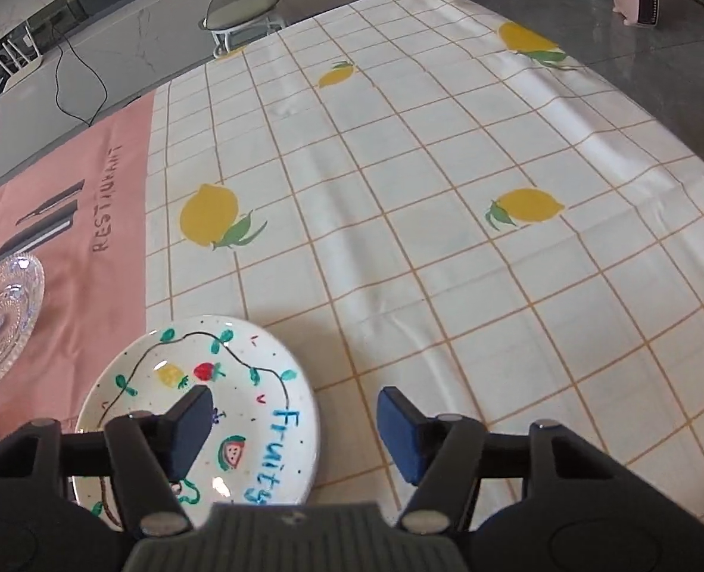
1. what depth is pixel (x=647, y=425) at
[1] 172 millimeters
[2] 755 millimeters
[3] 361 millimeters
[1]
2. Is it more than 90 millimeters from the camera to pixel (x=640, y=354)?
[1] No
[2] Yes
[2]
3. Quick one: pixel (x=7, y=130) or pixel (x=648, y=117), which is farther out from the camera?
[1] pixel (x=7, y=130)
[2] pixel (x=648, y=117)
[1]
